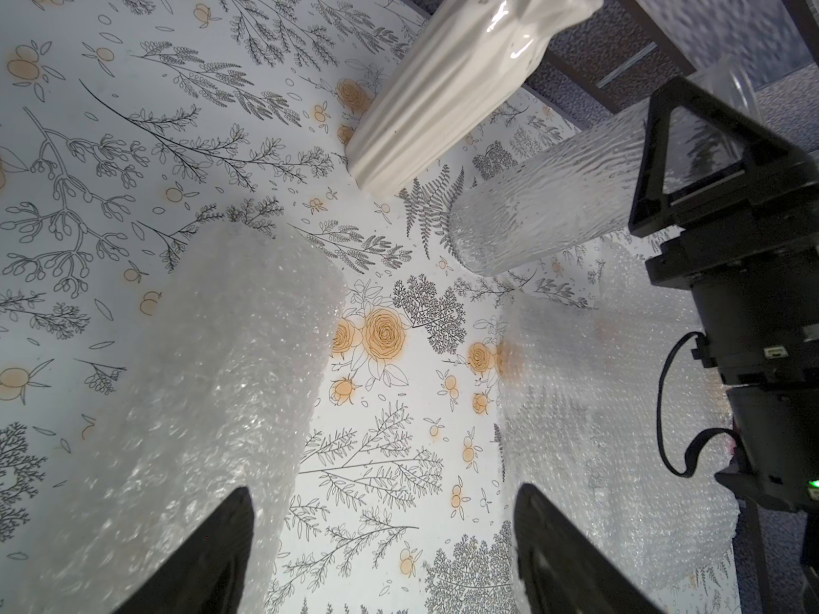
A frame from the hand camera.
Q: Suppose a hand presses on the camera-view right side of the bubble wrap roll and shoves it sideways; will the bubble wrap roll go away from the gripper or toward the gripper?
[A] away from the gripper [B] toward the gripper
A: A
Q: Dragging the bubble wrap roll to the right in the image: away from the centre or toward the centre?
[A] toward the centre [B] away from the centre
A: A
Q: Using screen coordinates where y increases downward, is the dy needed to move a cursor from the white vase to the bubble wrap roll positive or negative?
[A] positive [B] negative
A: A
